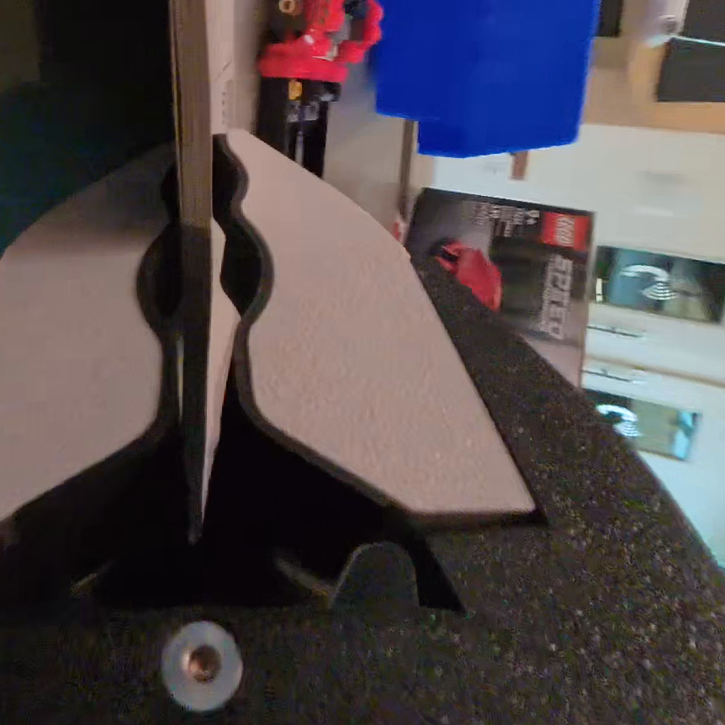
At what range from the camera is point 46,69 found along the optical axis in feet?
0.383

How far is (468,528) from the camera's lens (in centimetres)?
7.2

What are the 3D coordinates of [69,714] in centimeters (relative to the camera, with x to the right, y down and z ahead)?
(-2.1, 2.4, 5.1)

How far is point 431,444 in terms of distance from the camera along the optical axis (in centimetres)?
7.7

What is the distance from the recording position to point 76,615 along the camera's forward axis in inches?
2.18

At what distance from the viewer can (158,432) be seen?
72 millimetres

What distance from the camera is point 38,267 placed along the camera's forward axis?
0.280ft

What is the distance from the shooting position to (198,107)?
8.7 centimetres

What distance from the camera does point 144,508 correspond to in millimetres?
75

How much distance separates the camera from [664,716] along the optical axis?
6.4 cm

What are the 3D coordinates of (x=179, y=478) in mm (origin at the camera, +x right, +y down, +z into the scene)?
(-26, 16, 97)

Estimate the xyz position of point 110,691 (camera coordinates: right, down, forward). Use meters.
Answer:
(-0.019, 0.023, 0.052)
